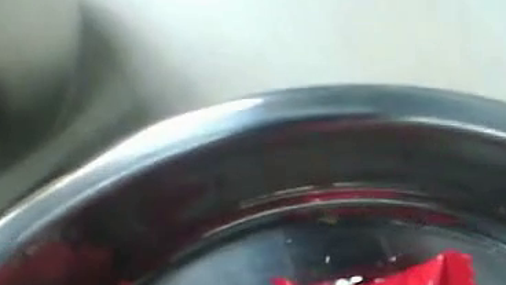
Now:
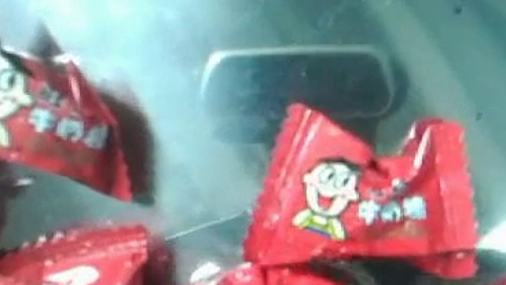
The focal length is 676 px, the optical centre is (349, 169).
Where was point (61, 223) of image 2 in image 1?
out of view
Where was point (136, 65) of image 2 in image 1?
out of view
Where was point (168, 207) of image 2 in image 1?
out of view
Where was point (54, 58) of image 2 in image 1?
out of view
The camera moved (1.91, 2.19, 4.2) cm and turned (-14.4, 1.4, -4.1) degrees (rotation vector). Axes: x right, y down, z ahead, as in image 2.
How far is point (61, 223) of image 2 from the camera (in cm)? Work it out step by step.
Same point in image 1: out of view, so can't triangulate
Depth by eye ≈ 13.4 cm
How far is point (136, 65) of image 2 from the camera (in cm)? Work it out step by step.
Same point in image 1: out of view, so can't triangulate
Depth by eye ≈ 13.2 cm
